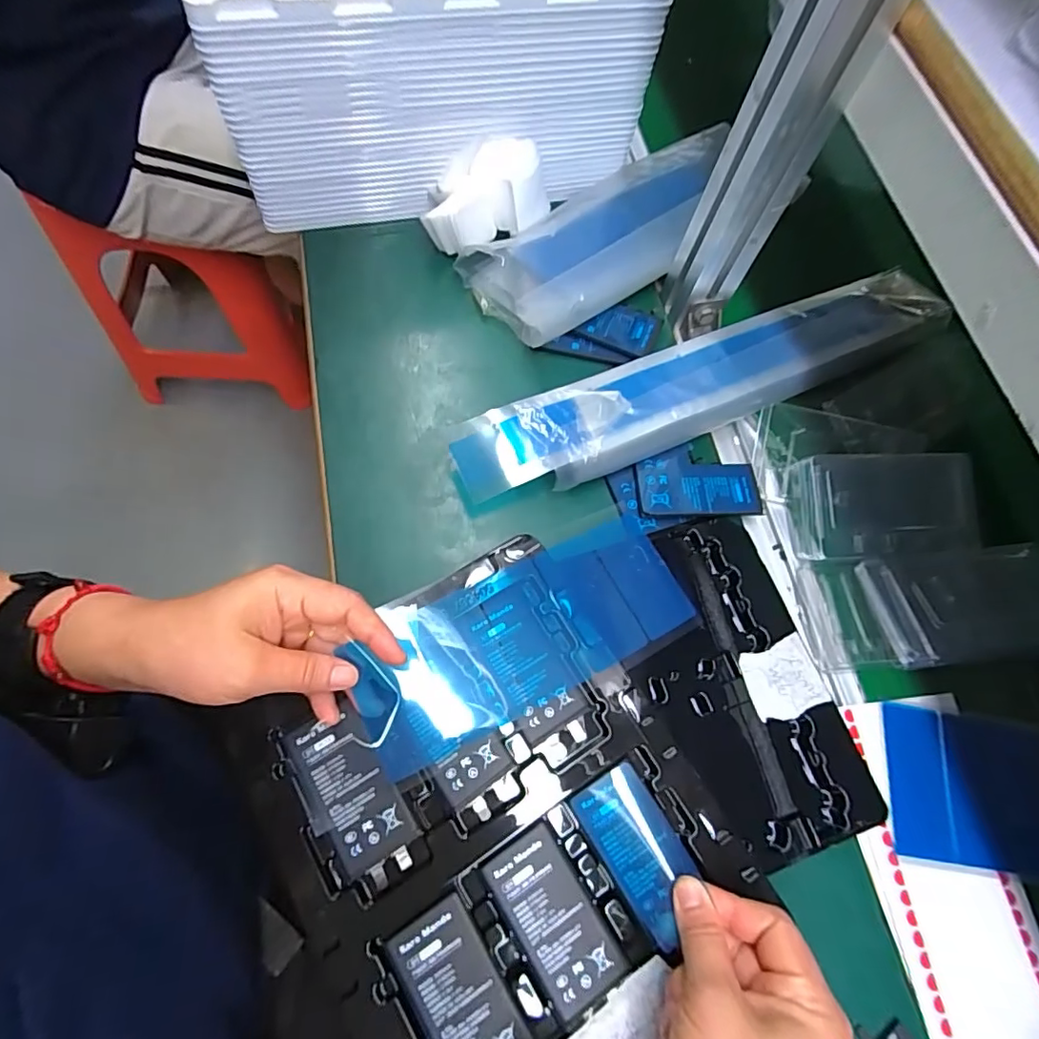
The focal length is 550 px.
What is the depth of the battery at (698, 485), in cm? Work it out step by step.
Opposite edges: (637, 488), (758, 489)
True size ~ 8.8 cm
Size in pixels = sqrt((758 - 637)**2 + (489 - 488)**2) = 121 px
Distance = focal length * true size / size in pixels = 550 * 8.8 / 121 = 40.0 cm
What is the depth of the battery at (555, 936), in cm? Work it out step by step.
Opposite edges: (510, 845), (598, 999)
True size ~ 9.5 cm
Size in pixels = sqrt((598 - 510)**2 + (999 - 845)**2) = 177 px
Distance = focal length * true size / size in pixels = 550 * 9.5 / 177 = 29.5 cm
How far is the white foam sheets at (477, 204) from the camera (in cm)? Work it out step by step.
Opposite edges: (421, 217), (542, 172)
True size ~ 10.4 cm
Size in pixels = sqrt((542 - 421)**2 + (217 - 172)**2) = 129 px
Distance = focal length * true size / size in pixels = 550 * 10.4 / 129 = 44.3 cm
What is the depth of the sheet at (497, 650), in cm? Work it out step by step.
Opposite edges: (358, 739), (670, 570)
True size ~ 22.2 cm
Size in pixels = sqrt((670 - 358)**2 + (739 - 570)**2) = 355 px
Distance = focal length * true size / size in pixels = 550 * 22.2 / 355 = 34.4 cm
